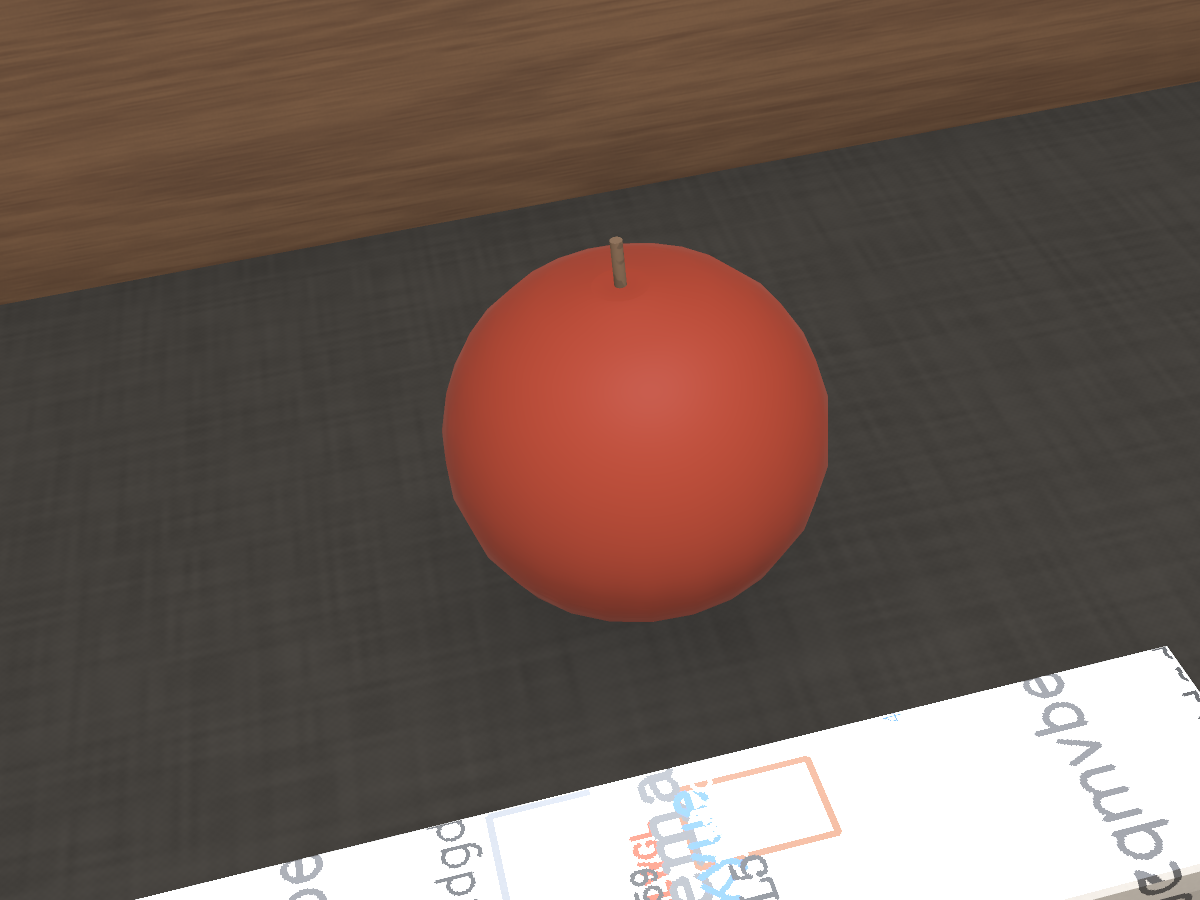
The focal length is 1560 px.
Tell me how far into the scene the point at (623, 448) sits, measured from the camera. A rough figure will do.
Maybe 11 inches.

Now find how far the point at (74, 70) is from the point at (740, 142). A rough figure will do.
Close to 8 inches.

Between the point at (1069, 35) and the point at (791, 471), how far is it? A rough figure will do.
About 10 inches apart.

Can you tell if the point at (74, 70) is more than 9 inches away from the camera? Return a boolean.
True

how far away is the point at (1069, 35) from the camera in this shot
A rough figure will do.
Depth: 19 inches.

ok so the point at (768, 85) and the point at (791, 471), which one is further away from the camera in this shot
The farther one is the point at (768, 85).

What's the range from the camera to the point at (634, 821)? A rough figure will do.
That's 10 inches.

